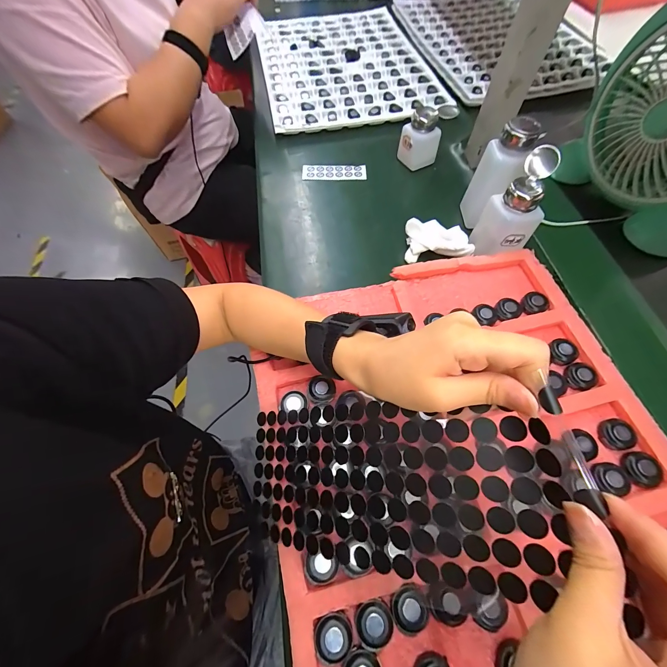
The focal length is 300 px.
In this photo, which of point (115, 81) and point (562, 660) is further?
point (115, 81)

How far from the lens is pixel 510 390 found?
5.91 inches

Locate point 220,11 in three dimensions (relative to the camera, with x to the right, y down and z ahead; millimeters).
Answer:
(-198, -568, 541)

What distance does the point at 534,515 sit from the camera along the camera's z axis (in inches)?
5.94

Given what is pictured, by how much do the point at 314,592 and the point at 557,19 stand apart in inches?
25.67

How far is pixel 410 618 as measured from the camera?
0.23 metres

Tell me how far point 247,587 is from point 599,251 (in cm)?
61.1

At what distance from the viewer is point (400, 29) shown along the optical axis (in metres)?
0.77

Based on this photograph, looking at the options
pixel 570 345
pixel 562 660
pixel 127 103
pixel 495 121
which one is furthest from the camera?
pixel 127 103

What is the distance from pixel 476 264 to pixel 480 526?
1.040 ft

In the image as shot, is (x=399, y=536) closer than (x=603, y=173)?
Yes

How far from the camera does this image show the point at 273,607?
1.223 feet

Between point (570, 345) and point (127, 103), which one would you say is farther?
point (127, 103)

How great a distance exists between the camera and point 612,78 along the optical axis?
41.5 cm

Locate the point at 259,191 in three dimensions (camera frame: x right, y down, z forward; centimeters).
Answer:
(-12.3, -23.7, 50.5)

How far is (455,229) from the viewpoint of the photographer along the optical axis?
0.43 m

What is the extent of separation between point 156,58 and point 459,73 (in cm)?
59.7

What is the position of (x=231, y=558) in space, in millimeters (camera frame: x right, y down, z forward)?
(-101, 223, 291)

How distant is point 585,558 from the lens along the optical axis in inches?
4.88

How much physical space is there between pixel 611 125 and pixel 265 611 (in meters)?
0.82

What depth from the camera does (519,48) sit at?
37.0 cm

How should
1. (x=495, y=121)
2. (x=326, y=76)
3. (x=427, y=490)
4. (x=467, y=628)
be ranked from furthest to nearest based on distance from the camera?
(x=326, y=76)
(x=495, y=121)
(x=467, y=628)
(x=427, y=490)

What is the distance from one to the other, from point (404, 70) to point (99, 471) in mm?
869
